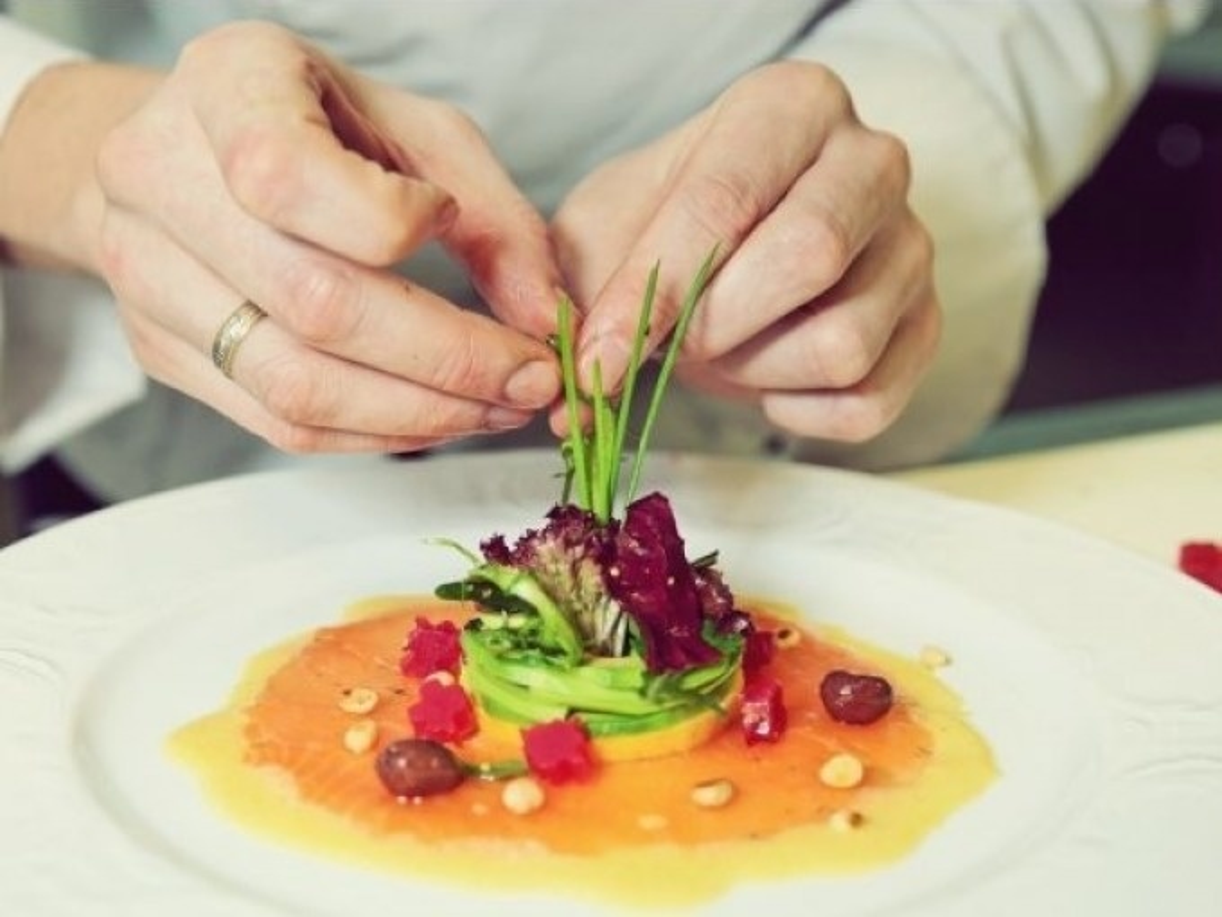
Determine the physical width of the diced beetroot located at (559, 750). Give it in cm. 1.6 centimeters
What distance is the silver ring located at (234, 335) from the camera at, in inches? 27.0 inches
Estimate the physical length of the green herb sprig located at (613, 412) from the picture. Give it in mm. 73 millimeters
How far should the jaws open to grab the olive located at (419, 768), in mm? 13 millimeters
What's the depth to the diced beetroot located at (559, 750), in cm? 64.2 centimeters
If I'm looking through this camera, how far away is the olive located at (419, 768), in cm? 63.2 centimeters
